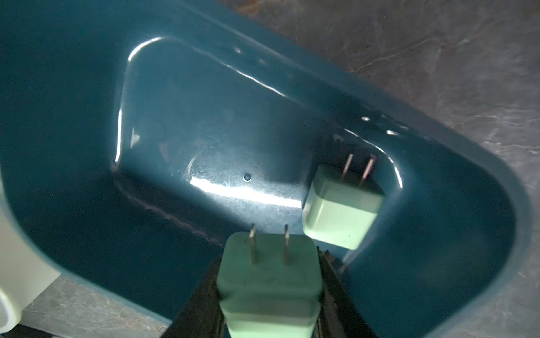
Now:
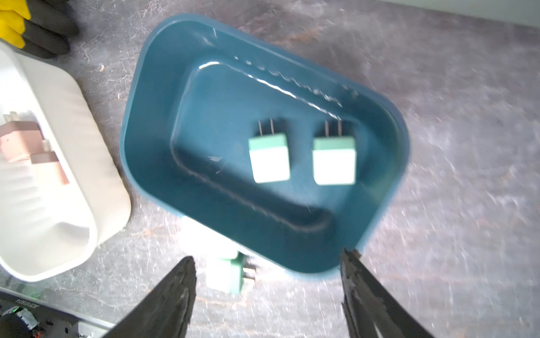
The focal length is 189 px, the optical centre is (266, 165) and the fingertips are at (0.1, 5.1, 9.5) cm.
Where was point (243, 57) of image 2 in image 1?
[213, 38]
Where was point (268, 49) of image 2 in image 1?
[251, 39]
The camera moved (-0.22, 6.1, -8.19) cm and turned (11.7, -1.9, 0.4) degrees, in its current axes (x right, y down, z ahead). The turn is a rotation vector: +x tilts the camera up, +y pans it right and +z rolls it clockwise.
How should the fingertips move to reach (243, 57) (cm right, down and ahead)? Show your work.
In image 1: (213, 38)
Lens distortion: small, but non-square pixels can throw off triangulation
Depth: about 19.9 cm
Right of the camera: about -2.4 cm
Down from the camera: about -10.6 cm
Offset = (right, down, depth) - fingertips = (-2.4, -10.6, 19.9) - (0.1, 5.1, 9.5) = (-2.5, -15.7, 10.4) cm
If I closed now, would that point be between the fingertips? no
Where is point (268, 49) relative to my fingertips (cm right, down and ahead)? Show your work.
In image 1: (251, 39)
Lens distortion: small, but non-square pixels can throw off triangulation
Depth: about 15.2 cm
Right of the camera: about 0.2 cm
Down from the camera: about -8.7 cm
Offset = (right, down, depth) - fingertips = (0.2, -8.7, 15.2) - (0.1, 5.1, 9.5) = (0.1, -13.8, 5.7) cm
If I closed now, would that point be between the fingertips? no
